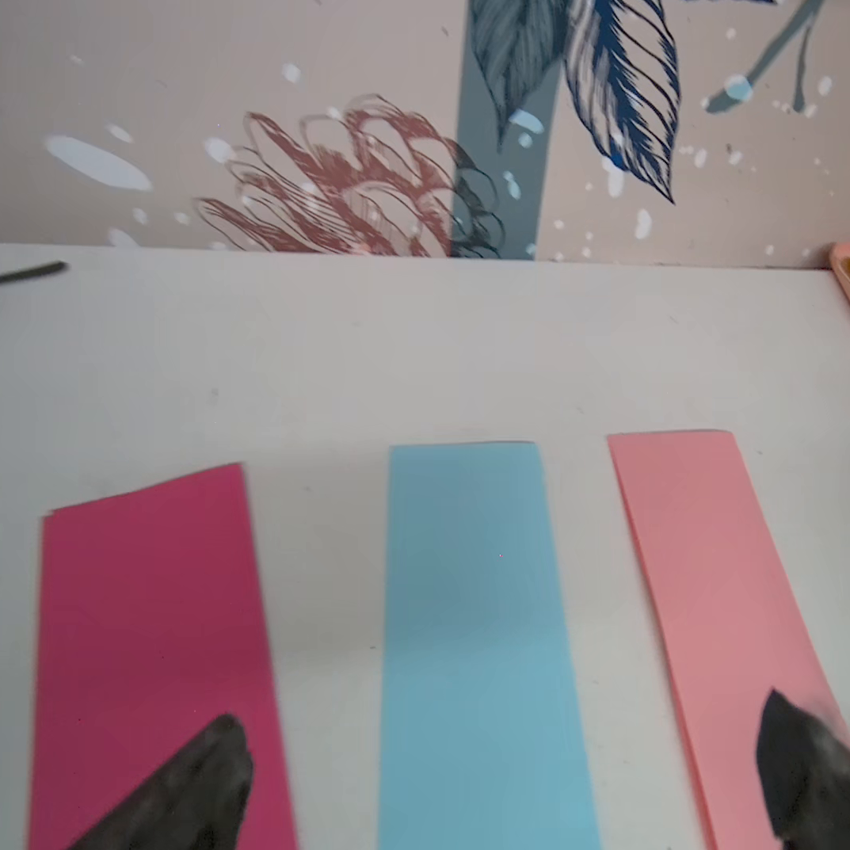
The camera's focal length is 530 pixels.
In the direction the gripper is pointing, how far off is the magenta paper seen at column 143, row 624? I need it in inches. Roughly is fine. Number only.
6
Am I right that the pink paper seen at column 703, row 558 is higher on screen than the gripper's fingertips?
yes
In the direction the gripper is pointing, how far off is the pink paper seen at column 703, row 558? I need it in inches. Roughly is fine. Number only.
9
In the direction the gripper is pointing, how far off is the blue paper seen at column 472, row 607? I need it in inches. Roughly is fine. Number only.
7
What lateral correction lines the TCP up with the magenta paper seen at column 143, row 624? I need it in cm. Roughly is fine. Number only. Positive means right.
-19
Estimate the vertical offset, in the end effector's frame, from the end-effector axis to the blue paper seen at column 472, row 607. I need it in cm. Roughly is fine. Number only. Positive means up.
-14
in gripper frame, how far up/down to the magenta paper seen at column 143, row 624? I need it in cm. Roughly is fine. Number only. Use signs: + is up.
-13
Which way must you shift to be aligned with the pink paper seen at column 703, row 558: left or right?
right
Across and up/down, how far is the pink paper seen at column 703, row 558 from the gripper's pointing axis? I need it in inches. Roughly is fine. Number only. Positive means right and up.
[5, -6]
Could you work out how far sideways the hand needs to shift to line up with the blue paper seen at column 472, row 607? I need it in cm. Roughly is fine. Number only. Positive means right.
-2
